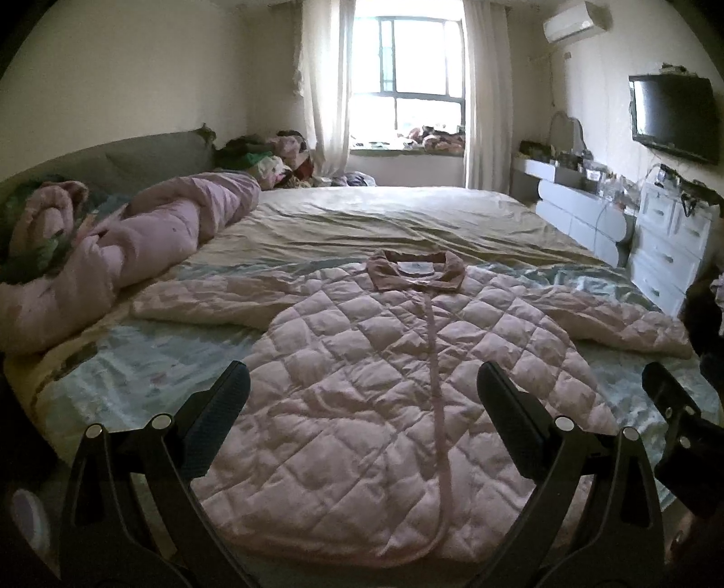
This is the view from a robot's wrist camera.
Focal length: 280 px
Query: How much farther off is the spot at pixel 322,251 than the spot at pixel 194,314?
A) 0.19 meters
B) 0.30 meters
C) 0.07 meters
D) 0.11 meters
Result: B
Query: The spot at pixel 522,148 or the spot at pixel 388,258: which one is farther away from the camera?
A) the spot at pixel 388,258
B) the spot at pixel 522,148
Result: B
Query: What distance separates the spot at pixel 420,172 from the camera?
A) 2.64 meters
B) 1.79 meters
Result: A
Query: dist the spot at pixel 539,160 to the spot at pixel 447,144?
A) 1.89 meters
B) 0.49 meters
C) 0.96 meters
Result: C
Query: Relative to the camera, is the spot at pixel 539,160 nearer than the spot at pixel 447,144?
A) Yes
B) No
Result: A
